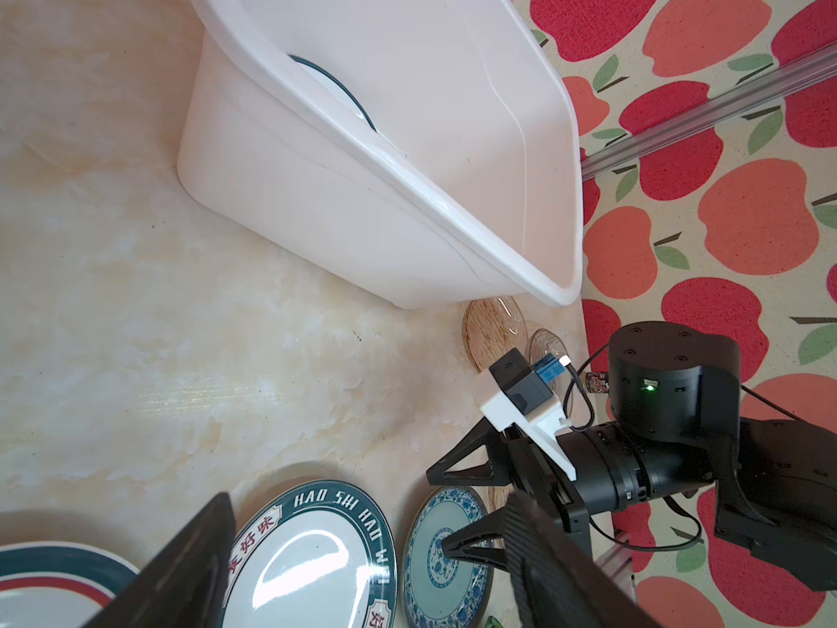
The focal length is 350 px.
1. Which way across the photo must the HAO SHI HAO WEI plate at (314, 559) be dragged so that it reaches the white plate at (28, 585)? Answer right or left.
left
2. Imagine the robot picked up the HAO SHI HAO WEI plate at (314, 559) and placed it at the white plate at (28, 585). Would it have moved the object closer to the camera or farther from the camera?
closer
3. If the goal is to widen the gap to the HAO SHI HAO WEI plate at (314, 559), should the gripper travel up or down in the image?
up
